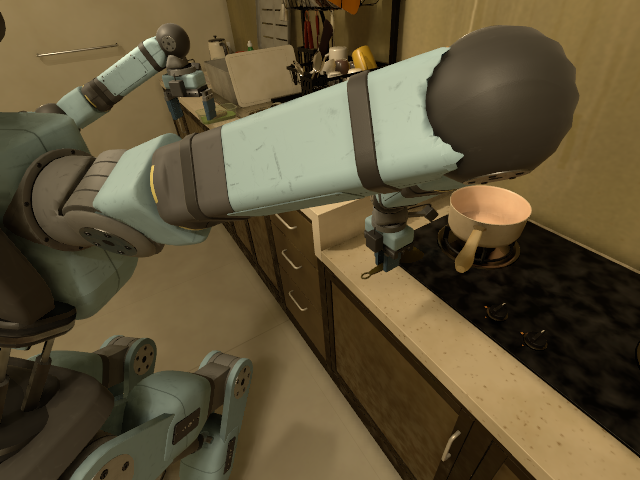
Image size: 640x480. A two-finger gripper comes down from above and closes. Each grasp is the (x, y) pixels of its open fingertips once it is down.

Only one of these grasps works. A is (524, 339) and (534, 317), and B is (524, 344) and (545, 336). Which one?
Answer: B

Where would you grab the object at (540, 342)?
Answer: [[531, 354], [533, 326]]

